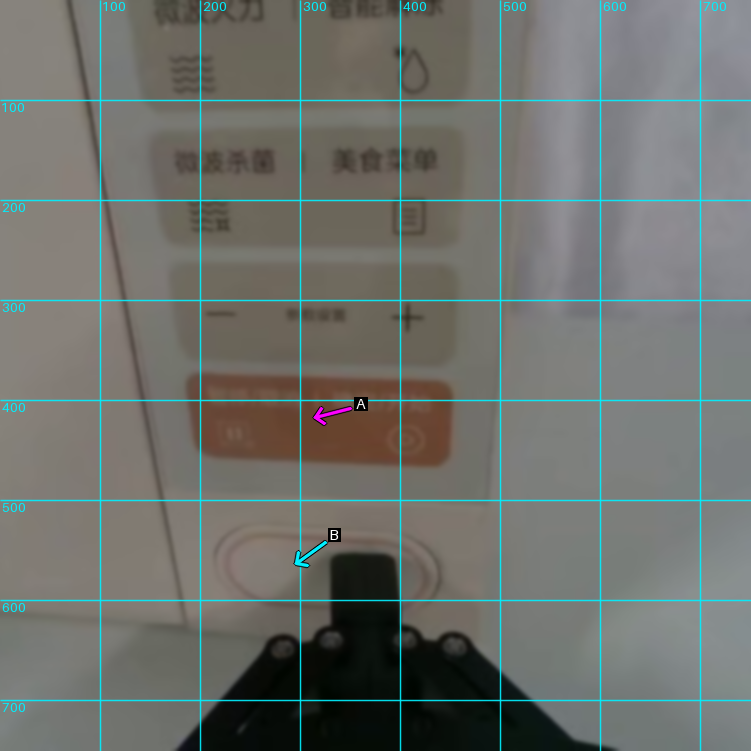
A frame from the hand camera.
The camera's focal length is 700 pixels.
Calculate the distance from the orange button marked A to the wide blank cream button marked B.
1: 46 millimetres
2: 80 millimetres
1: 46 millimetres
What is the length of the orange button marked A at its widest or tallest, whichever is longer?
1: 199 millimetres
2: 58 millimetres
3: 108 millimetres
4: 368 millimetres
2: 58 millimetres
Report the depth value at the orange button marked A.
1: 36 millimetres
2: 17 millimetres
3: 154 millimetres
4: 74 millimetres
3: 154 millimetres
